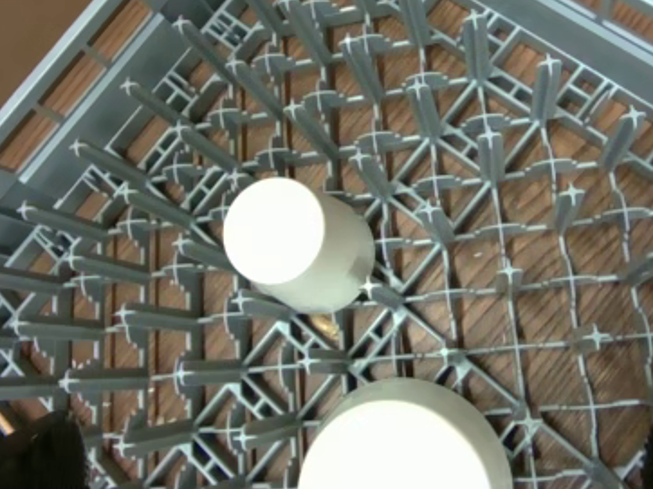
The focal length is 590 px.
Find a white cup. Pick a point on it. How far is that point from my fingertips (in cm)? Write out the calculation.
Where the fingertips would meet: at (361, 445), depth ≈ 9.5 cm
White cup: at (298, 239), depth ≈ 30.4 cm
Ahead = object depth - fingertip depth = 30.4 - 9.5 = 20.9 cm
Right of the fingertips ≈ -3.3 cm
Down from the fingertips ≈ -3.0 cm
Straight-line distance = √(ahead² + right² + down²) = √(20.9² + (-3.3)² + (-3.0)²) = 21.4 cm
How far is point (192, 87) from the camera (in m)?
0.46
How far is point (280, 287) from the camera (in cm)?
31.2
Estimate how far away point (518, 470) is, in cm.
35.2
